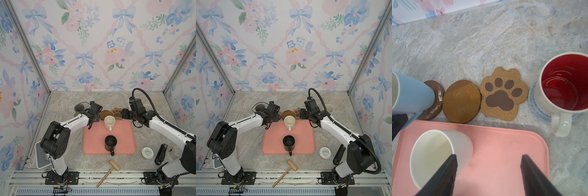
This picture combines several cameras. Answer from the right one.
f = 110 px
Input: What planar move lines the claw up with the red-inside mug at (572, 84), no forward motion (cm)?
Output: Right 17 cm, then up 1 cm.
Input: How far must the jaws travel forward to reach the level of the worn brown wooden coaster at (437, 100) (cm)?
Output: 21 cm.
Input: What lateral correction lines the TCP up with the cream mug at (441, 152) (cm)?
Output: Left 10 cm.
Input: How much distance separates the camera from the red-inside mug at (572, 84) (cm)?
Output: 22 cm.
